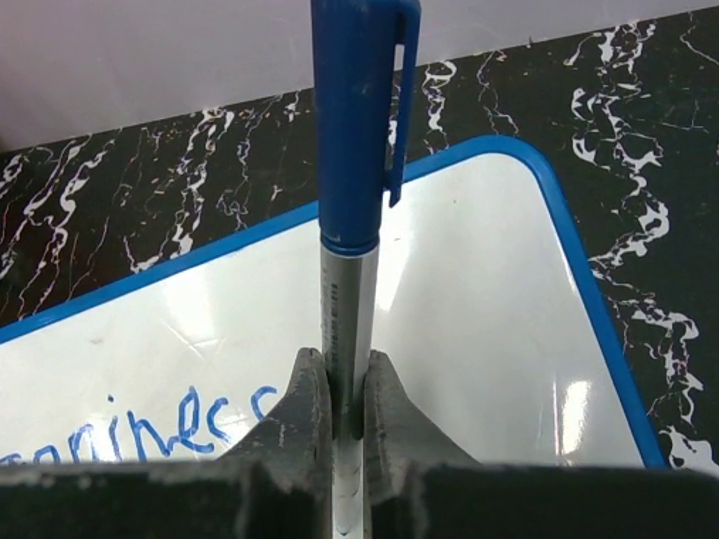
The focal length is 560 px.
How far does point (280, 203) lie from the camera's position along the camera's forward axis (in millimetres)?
430

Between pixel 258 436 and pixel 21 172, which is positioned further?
pixel 21 172

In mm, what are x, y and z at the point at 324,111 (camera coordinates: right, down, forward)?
(-5, -22, 78)

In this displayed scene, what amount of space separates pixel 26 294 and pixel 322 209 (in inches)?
17.80

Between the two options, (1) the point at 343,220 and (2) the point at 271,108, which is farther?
(2) the point at 271,108

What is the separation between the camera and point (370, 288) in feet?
0.34

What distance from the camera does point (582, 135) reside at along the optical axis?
0.38 metres

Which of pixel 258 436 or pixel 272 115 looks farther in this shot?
pixel 272 115

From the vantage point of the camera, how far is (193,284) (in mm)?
189

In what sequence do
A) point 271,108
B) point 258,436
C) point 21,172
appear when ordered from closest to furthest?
point 258,436 < point 271,108 < point 21,172

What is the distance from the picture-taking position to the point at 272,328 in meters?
0.18

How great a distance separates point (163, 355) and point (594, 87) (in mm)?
363

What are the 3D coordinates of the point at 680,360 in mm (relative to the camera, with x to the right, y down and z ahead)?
(160, 46, 273)

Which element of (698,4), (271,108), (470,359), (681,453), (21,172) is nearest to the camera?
(470,359)

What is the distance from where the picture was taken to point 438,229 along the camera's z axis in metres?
0.18

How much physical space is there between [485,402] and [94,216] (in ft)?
1.42

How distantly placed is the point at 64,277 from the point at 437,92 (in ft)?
1.11

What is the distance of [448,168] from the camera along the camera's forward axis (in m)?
0.18

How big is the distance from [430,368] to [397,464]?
0.10 m

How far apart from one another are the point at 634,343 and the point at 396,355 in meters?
0.17

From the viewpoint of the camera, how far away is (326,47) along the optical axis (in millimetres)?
71

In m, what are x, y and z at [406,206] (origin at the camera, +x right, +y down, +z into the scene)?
(0.015, -0.020, 0.183)

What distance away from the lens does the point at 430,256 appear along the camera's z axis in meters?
0.18
